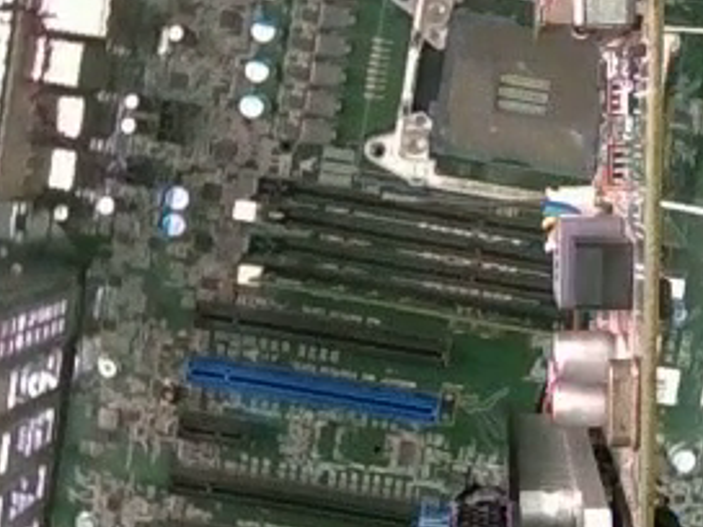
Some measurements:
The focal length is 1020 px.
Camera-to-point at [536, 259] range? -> About 14.0 inches
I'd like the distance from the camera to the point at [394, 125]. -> About 14.2 inches
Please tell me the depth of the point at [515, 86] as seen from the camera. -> About 13.8 inches
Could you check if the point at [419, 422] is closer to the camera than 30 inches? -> Yes
